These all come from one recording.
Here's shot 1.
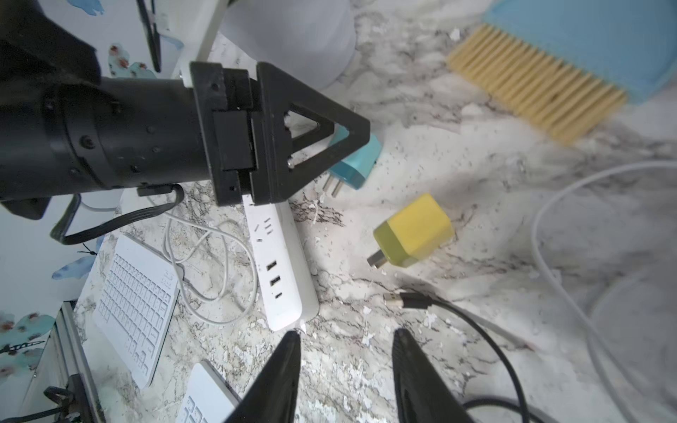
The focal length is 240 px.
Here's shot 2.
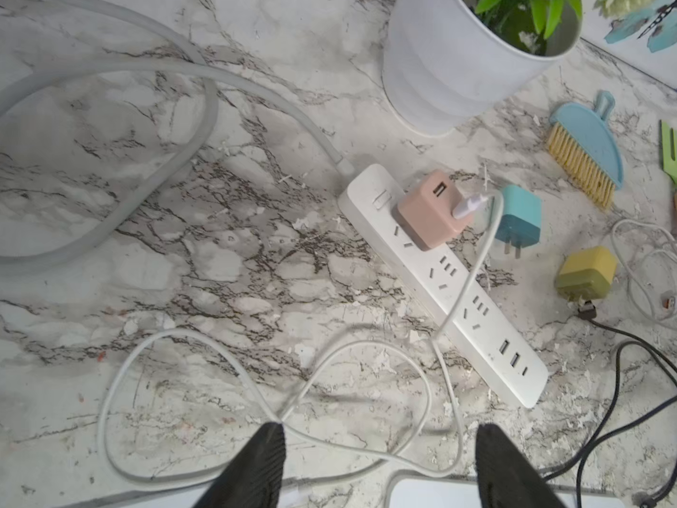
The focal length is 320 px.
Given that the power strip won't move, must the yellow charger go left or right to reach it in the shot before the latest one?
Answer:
Left.
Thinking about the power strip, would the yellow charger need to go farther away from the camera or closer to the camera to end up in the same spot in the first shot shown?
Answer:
Farther.
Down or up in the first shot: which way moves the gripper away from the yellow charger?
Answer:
Down.
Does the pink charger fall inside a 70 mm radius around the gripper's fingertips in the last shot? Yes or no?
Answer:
No.
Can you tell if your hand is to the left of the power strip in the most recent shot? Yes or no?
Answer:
Yes.
